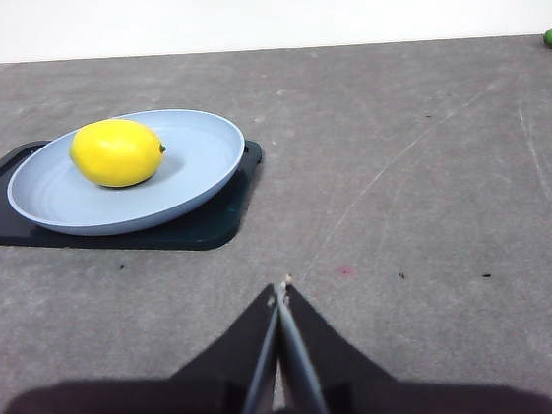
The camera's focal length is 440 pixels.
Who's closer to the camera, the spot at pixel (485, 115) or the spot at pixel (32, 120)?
The spot at pixel (485, 115).
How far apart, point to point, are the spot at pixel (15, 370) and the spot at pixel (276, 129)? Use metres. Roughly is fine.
~0.33 metres.
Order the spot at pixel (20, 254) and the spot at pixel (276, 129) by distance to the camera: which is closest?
The spot at pixel (20, 254).
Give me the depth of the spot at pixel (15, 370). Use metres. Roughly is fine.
~0.26 metres.
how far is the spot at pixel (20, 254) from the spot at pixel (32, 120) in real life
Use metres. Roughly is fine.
~0.29 metres.
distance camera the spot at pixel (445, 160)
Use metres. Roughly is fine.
~0.40 metres.
